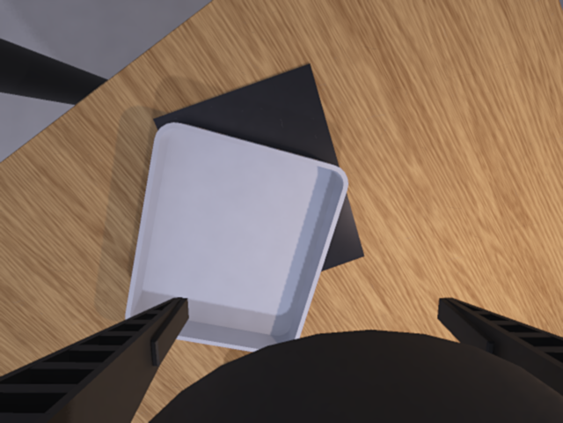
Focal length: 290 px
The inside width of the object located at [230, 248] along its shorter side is 0.28 m.
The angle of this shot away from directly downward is 15°.
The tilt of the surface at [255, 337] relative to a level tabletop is 89°.
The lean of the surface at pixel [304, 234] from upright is 90°.
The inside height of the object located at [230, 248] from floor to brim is 0.04 m.
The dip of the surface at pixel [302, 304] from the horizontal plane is 86°.
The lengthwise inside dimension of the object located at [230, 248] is 0.33 m.
